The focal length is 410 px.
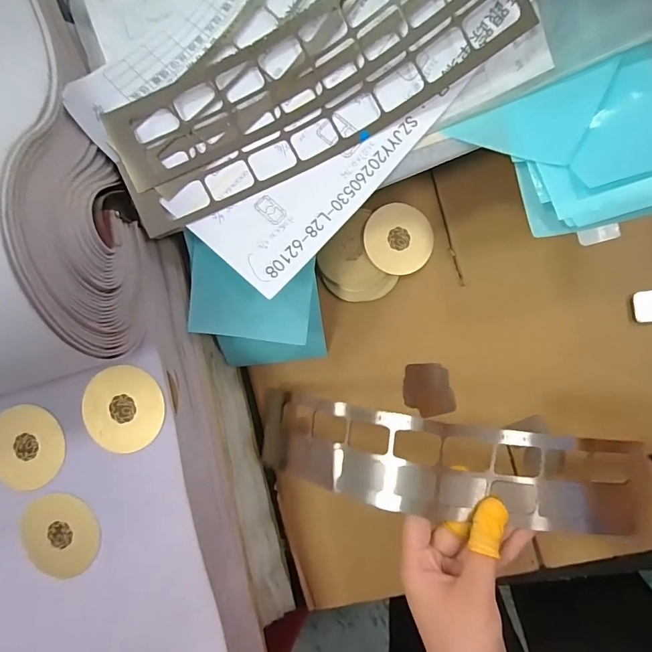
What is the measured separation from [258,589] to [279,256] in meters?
0.283

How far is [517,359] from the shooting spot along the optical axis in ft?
1.177

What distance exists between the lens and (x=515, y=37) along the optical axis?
0.281 meters

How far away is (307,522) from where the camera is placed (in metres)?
0.376

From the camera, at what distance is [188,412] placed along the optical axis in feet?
0.993

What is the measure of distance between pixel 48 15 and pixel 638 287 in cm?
49.7

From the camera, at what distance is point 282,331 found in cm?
32.0

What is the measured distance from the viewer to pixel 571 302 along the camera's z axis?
0.349 m

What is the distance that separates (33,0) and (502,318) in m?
0.425

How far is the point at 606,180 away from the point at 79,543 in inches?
17.05

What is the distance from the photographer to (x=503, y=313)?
14.15 inches

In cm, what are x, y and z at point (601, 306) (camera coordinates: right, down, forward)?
(22.9, -1.6, 34.4)

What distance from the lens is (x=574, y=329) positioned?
349 mm

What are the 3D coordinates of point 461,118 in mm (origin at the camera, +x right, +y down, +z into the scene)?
(99, -151, 303)

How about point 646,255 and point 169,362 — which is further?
point 646,255

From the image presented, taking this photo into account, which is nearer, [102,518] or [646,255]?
[102,518]

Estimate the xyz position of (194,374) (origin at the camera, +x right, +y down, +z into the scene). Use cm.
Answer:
(-10.1, 3.7, 31.9)

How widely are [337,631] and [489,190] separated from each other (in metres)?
1.299

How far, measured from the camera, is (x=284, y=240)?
0.294m

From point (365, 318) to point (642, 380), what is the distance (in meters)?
0.231

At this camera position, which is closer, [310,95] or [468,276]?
[310,95]
